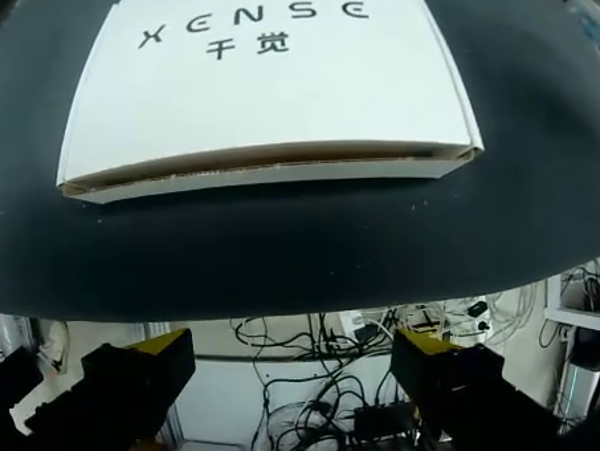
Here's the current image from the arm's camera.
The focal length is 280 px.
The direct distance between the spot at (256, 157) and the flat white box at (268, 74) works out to 4 cm.
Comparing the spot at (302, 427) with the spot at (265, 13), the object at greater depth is the spot at (302, 427).
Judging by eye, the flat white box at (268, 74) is 11 cm from the camera.
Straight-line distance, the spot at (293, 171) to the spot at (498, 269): 13 cm.
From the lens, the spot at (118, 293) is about 13 cm away.
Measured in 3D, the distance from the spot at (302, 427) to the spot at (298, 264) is 84 cm.
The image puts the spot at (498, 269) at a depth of 14 cm.
